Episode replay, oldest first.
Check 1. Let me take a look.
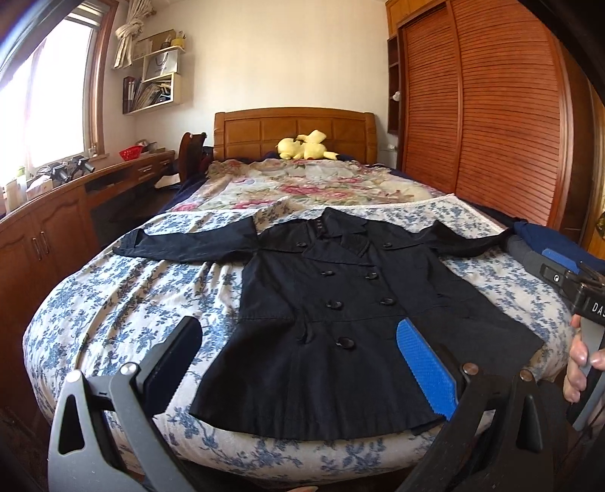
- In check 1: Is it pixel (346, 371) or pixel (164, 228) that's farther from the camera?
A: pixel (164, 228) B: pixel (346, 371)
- A
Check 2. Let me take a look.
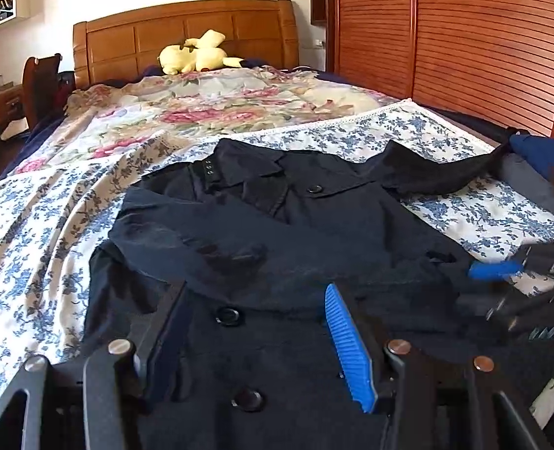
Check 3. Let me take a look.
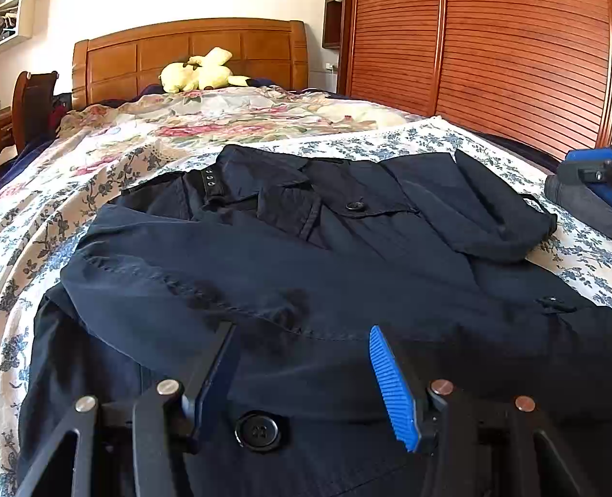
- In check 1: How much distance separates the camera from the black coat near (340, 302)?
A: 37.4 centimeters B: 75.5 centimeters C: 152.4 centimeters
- A
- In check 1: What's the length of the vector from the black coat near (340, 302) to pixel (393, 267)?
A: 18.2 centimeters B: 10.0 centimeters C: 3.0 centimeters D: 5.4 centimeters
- A
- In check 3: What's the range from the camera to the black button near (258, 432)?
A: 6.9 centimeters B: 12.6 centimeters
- B
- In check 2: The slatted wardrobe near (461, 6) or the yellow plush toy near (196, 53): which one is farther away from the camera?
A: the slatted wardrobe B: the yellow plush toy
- B
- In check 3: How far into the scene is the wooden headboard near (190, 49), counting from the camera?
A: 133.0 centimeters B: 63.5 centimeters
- A
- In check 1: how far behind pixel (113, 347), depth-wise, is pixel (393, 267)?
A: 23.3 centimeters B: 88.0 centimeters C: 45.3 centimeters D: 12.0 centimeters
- A
